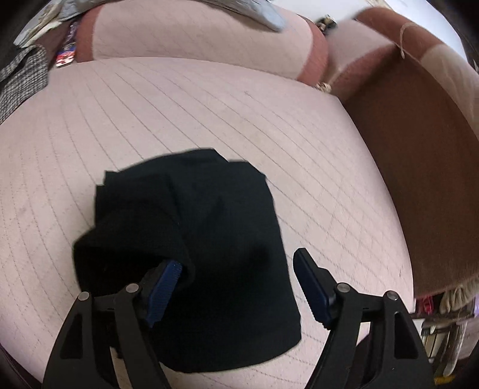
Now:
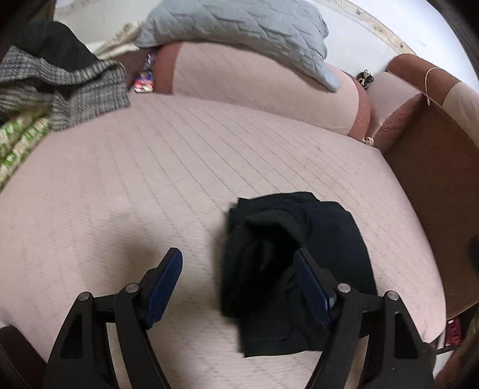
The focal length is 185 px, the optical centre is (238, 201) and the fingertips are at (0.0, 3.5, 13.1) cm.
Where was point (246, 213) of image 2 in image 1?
[112, 190]
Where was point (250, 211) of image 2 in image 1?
[118, 188]
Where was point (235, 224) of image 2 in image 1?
[99, 207]
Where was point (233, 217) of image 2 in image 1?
[98, 198]
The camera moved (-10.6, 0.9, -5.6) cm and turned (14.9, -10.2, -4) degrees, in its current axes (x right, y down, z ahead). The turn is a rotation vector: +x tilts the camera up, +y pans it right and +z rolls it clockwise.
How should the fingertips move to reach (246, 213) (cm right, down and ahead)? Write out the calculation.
Match in image 1: (112, 190)
Lens distortion: too large to triangulate
Depth ≈ 22.8 cm
Right of the camera = (x - centre x) * depth / focal length = (246 - 238) * 22.8 / 185 = 1.0 cm
Down from the camera = (y - centre y) * depth / focal length = (213 - 201) * 22.8 / 185 = 1.5 cm
From the fingertips = (right, down, depth) - fingertips = (1.0, 1.5, 22.8) - (0.0, 3.5, 13.1) = (1.0, -2.0, 9.7) cm
Between the fingers? no
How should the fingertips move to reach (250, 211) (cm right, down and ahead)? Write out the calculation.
Match in image 1: (118, 188)
Lens distortion: too large to triangulate
Depth ≈ 23.1 cm
Right of the camera = (x - centre x) * depth / focal length = (250 - 238) * 23.1 / 185 = 1.5 cm
Down from the camera = (y - centre y) * depth / focal length = (211 - 201) * 23.1 / 185 = 1.2 cm
From the fingertips = (right, down, depth) - fingertips = (1.5, 1.2, 23.1) - (0.0, 3.5, 13.1) = (1.5, -2.3, 10.0) cm
Between the fingers? no
